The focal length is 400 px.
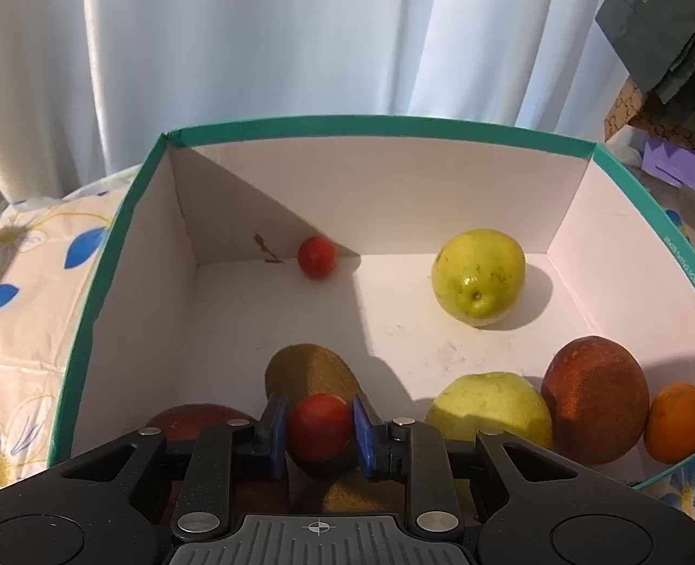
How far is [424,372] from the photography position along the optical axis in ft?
0.753

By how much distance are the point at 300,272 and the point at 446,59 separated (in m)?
0.314

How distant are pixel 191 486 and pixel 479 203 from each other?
0.252m

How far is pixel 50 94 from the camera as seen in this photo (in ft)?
0.935

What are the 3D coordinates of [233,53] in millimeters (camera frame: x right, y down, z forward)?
(-105, -223, 336)

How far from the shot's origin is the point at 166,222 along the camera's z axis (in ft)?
0.676

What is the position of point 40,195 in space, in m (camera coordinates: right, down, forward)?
(-0.325, -0.099, 0.335)

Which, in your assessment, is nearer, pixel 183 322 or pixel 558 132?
pixel 183 322

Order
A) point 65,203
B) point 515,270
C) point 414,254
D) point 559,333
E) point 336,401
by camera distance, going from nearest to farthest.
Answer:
point 336,401, point 515,270, point 559,333, point 414,254, point 65,203

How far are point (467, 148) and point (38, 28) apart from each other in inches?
15.00

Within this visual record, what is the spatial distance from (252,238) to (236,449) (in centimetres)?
19.3

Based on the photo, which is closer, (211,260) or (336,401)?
(336,401)

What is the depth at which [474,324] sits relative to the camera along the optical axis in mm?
230

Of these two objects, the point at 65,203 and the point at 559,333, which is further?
the point at 65,203

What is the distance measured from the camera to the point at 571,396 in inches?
6.81

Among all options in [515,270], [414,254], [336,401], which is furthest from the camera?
[414,254]

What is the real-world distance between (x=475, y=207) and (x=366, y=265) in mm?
87

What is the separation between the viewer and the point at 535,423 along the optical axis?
0.502 feet

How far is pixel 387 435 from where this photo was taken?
0.101 meters

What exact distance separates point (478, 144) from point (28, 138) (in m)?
0.404

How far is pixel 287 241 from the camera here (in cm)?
27.2

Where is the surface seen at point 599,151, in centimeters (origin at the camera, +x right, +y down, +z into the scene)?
(17.6, -9.3, 23.1)

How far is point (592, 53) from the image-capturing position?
0.406 m
